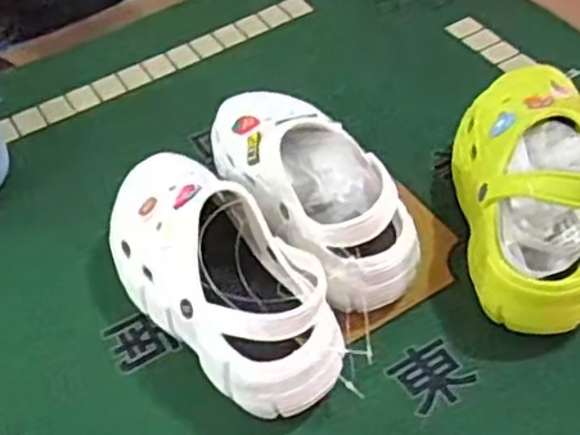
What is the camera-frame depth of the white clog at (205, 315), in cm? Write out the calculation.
Edge pixels: (122, 180), (332, 389)
True span across the line of sight ≈ 23.4 cm
Apparent span = sqrt((332 - 122)^2 + (389 - 180)^2) = 296 px
Focal length ≈ 780 px
Distance from the camera = focal length * true span / apparent span = 780 * 23.4 / 296 = 61.7 cm
